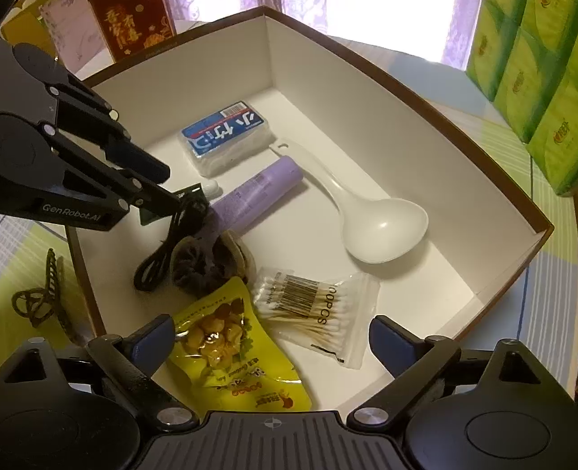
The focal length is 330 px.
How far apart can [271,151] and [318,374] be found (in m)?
0.22

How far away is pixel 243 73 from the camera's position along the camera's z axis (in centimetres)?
35.3

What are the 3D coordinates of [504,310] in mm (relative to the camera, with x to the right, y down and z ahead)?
(191, 66, 246)

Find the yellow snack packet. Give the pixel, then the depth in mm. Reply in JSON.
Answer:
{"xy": [228, 350], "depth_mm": 216}

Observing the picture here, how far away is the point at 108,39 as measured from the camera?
1.251 feet

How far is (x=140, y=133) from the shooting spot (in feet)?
1.10

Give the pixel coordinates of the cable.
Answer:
(166, 252)

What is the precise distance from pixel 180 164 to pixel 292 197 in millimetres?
128

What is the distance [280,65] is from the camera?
0.35 metres

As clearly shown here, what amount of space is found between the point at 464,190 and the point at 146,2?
1.504 feet

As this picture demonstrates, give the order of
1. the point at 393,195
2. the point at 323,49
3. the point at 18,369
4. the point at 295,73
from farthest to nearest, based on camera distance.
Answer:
the point at 295,73 > the point at 393,195 > the point at 323,49 > the point at 18,369

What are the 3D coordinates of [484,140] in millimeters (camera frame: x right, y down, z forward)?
(239, -114, 346)

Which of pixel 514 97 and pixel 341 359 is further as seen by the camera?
pixel 514 97

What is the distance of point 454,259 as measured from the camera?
10.19 inches

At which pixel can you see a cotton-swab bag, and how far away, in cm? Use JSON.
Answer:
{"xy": [313, 305], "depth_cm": 23.3}

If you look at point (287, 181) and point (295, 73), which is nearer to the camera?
point (287, 181)

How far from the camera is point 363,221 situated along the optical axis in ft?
0.93

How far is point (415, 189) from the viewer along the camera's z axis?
10.37 inches

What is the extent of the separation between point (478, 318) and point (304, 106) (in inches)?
11.52

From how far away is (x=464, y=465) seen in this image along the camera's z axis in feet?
0.13
